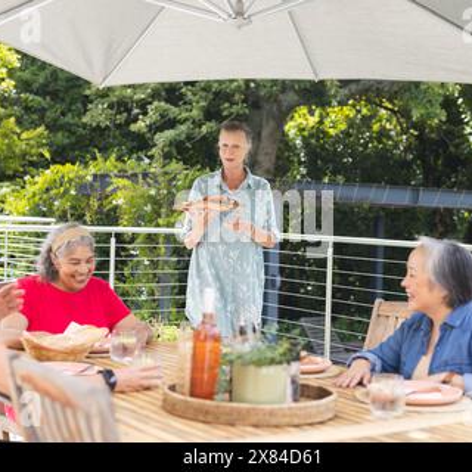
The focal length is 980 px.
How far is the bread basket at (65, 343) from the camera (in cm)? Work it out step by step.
Opposite edges: (22, 341), (108, 332)
Actual span ≈ 24.8 cm
Apparent span = √((108 − 22)² + (341 − 332)²) = 86 px
Distance from the camera = focal length × actual span ÷ apparent span = 980 × 24.8 ÷ 86 = 282.6 cm
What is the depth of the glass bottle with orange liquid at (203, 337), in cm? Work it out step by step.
Opposite edges: (211, 288), (203, 398)
Actual span ≈ 25.4 cm
Apparent span = √((211 − 203)² + (398 − 288)²) = 110 px
Distance from the camera = focal length × actual span ÷ apparent span = 980 × 25.4 ÷ 110 = 226.3 cm
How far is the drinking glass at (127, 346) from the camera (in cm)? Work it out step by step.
Opposite edges: (125, 331), (125, 364)
Actual span ≈ 9.0 cm
Apparent span = 364 − 331 = 33 px
Distance from the camera = focal length × actual span ÷ apparent span = 980 × 9.0 ÷ 33 = 267.3 cm
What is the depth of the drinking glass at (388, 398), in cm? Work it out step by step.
Opposite edges: (386, 373), (386, 417)
Actual span ≈ 9.9 cm
Apparent span = 417 − 373 = 44 px
Distance from the camera = focal length × actual span ÷ apparent span = 980 × 9.9 ÷ 44 = 220.5 cm
